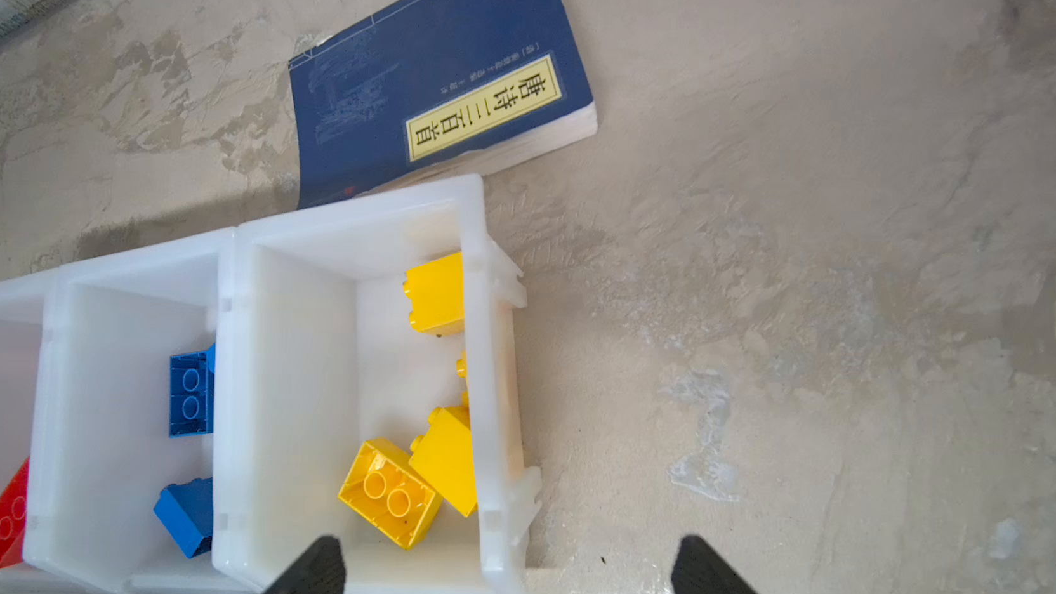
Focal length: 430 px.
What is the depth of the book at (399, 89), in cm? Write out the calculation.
Actual size ≈ 18.6 cm
Opposite edges: (296, 122), (572, 35)
Size in the image = √((572 − 296)² + (122 − 35)²) = 289 px
Depth = focal length × actual size / size in the image = 430 × 18.6 / 289 = 27.7 cm
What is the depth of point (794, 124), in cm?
21.4
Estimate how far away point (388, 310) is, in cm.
26.1
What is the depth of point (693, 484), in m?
0.206
